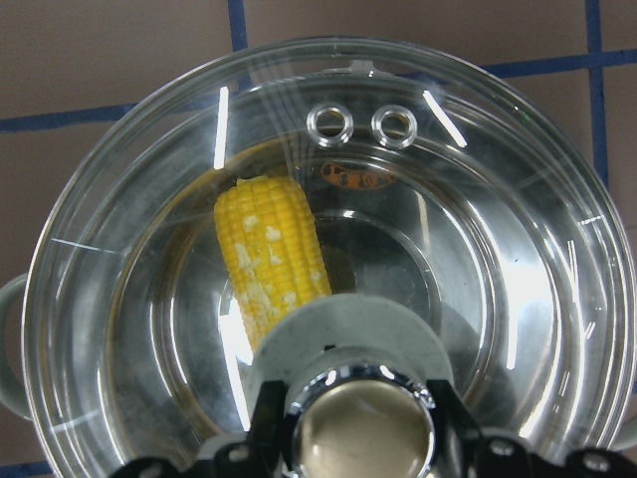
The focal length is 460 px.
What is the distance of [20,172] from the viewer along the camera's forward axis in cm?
30.6

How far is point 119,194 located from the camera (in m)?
0.185

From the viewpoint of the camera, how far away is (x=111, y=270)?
0.194 m

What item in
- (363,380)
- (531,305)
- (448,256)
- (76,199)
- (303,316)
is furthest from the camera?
(448,256)

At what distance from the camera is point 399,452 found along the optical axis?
12.9cm

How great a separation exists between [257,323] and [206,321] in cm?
3.9

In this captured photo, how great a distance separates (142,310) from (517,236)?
7.13 inches

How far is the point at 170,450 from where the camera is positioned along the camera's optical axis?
21.9 cm

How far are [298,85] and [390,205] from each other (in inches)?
4.28

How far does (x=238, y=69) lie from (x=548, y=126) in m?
0.126

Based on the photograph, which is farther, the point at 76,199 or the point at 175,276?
the point at 175,276

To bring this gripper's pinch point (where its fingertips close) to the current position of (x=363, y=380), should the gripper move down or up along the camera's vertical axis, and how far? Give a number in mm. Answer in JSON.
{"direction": "up", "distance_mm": 19}

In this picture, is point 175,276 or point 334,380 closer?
point 334,380

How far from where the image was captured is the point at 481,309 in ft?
0.868

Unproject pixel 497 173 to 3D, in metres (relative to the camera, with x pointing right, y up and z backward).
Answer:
(0.074, 0.027, -0.198)

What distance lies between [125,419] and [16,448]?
0.195 meters

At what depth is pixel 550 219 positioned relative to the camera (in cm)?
19.5

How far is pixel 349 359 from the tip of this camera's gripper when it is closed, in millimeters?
30

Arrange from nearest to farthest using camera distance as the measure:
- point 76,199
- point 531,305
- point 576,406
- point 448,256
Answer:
point 76,199 → point 576,406 → point 531,305 → point 448,256

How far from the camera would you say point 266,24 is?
30.4 cm

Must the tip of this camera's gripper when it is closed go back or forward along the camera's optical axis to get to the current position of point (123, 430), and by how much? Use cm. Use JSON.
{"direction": "forward", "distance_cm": 4.0}

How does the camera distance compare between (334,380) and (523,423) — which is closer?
(334,380)

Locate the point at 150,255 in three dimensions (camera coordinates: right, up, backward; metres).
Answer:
(-0.080, -0.009, -0.211)

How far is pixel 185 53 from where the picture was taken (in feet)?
0.996

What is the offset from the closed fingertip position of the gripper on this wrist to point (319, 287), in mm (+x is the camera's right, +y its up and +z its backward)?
(-13, 34, -75)

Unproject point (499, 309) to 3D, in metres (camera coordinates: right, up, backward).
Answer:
(0.097, -0.041, -0.255)

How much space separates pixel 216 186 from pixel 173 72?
5.32 inches
